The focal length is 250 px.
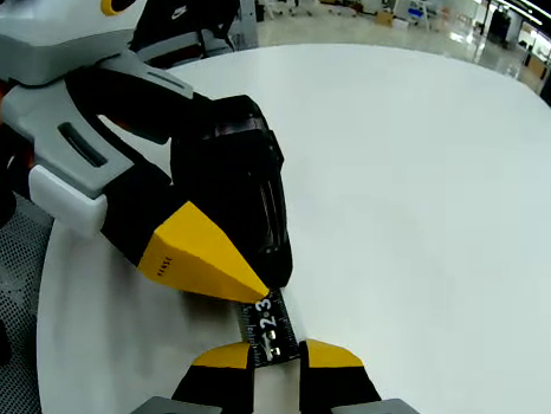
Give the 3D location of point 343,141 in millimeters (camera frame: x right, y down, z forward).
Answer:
(61, -60, 216)

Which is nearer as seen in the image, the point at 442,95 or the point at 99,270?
the point at 99,270

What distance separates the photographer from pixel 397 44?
94.59 inches

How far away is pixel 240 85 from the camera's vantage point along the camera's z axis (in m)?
0.290

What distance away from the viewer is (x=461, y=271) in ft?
0.463

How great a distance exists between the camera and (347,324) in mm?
130

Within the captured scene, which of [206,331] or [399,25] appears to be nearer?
[206,331]

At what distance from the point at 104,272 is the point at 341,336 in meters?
0.172

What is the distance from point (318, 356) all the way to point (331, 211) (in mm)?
108

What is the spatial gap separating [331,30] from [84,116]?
3459mm

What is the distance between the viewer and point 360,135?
0.221 meters

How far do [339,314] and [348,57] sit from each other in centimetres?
37.9

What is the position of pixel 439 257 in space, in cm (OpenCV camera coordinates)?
(11.7, 3.5, 14.9)

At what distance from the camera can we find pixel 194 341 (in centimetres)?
12.8

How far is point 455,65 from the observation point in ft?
1.276

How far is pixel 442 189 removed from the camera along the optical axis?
0.601ft

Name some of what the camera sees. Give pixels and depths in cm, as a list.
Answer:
- blade [267,329]: 10.4 cm

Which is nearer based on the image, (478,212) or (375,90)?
(478,212)
